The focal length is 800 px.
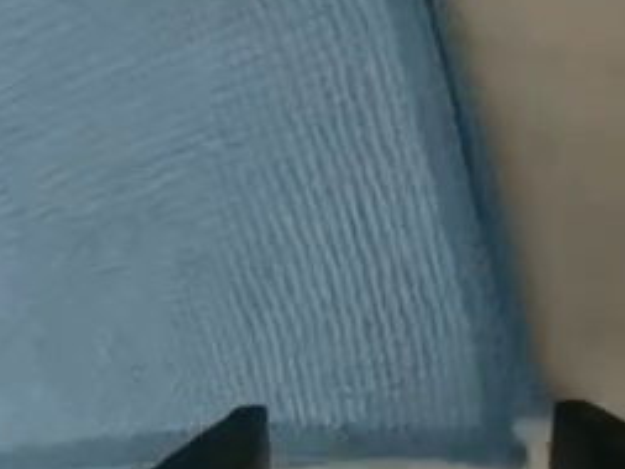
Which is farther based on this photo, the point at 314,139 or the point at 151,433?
the point at 151,433

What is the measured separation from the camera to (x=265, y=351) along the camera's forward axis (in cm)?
13.0

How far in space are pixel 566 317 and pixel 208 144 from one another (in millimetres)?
58

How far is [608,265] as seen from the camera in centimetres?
10.9

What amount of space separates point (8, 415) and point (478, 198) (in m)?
0.100

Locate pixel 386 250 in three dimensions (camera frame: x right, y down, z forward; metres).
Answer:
(0.011, 0.003, 0.117)

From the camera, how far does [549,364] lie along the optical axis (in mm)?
116

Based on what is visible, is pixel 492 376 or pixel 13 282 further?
pixel 13 282

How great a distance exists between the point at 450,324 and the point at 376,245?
0.016 metres

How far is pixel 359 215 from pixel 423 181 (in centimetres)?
1.1

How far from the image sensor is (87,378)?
0.143 m

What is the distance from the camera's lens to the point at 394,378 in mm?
125

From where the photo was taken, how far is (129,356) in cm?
13.8

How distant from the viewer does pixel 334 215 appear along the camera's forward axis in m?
0.118

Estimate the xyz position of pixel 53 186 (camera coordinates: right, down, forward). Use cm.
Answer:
(-4.2, -0.7, 13.0)

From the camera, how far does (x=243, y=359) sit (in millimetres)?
132

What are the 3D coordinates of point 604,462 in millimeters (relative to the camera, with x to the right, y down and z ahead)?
(32, 25, 86)

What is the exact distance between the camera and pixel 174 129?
0.120m

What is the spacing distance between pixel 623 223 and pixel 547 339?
2.0 centimetres

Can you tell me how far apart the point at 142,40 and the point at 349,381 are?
0.198 feet
